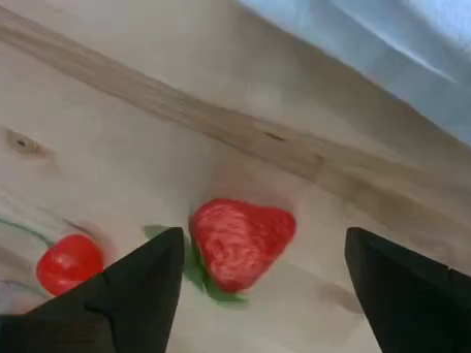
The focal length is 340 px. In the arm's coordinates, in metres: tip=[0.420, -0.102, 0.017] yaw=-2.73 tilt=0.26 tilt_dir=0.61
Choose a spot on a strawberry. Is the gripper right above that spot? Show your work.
Strawberry: at (238, 243)
Spot straight below the gripper: (275, 237)
Offset right in the picture ≈ -0.011 m
Offset up in the picture ≈ 0.000 m
Picture right, in the arm's axes = (cos(yaw), sin(yaw)) = (cos(-2.73), sin(-2.73)) = (-0.916, -0.400)
Picture up, in the arm's axes = (-sin(yaw), cos(yaw)) = (0.400, -0.916)
Move = offset right * picture right + offset up * picture up = -0.011 * (-0.916, -0.400) + 0.000 * (0.400, -0.916) = (0.010, 0.004) m
Goal = tip + move = (0.420, -0.102) + (0.010, 0.004) = (0.430, -0.098) m
Length of the move = sqrt(0.010^2 + 0.004^2) = 0.011 m
Lined up (within 0.02 m)? 0.011 < 0.02, so yes
